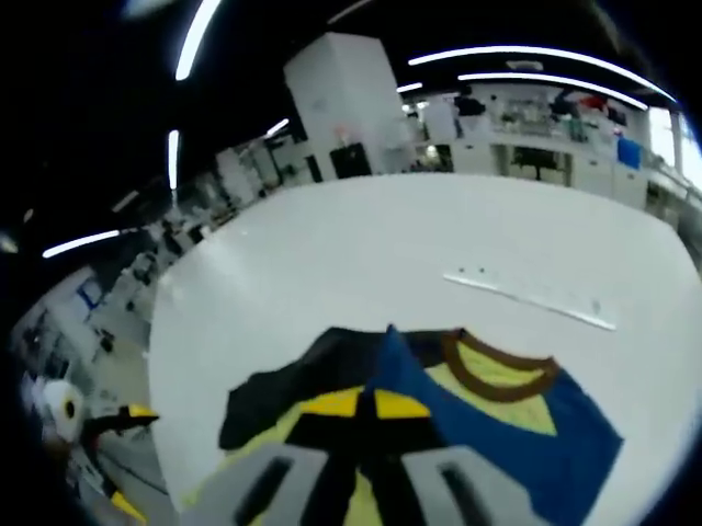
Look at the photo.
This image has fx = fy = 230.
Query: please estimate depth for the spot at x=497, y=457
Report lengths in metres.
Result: 0.114 metres, roughly.
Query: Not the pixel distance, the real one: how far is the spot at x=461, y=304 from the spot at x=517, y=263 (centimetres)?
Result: About 14.0 centimetres, straight-line.
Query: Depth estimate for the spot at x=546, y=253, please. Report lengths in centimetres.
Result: Roughly 31.3 centimetres from the viewpoint.
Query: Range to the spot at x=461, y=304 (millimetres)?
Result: 299 millimetres or so.
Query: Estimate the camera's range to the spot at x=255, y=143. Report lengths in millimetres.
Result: I'd estimate 4486 millimetres.
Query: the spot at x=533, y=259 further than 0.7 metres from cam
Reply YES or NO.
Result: NO.
